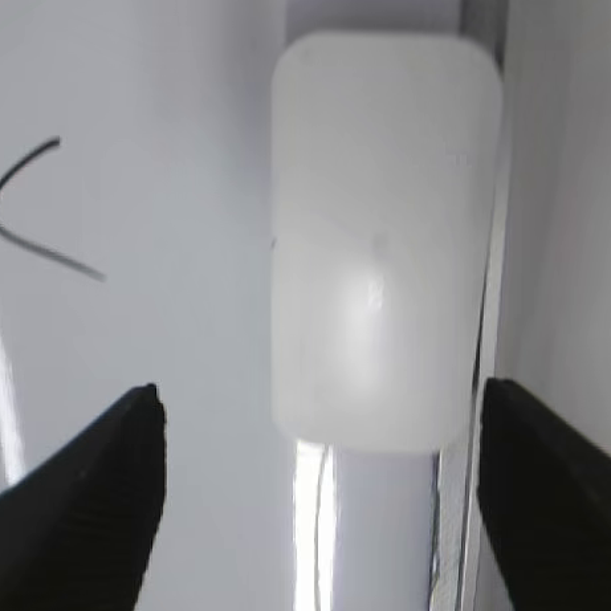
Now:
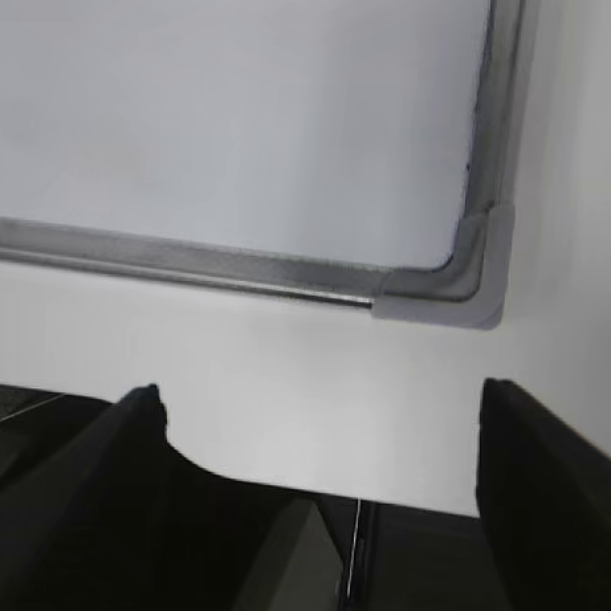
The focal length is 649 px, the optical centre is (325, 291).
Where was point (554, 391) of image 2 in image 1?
out of view
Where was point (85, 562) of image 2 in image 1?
on the gripper
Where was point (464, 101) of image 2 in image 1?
[413, 588]
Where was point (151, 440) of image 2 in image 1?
on the gripper
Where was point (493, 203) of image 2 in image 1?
out of view
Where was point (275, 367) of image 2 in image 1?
out of view
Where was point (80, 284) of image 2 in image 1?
out of view
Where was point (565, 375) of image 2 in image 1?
out of view
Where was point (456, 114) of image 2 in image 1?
[406, 598]
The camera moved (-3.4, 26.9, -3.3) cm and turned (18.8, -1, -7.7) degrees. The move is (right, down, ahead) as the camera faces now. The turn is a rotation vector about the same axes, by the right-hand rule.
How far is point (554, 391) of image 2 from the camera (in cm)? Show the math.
Same point in image 1: out of view, so can't triangulate
Depth ≈ 23.9 cm
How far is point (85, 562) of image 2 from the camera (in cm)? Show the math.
Same point in image 1: it moves with the camera, so can't triangulate
Depth ≈ 8.4 cm
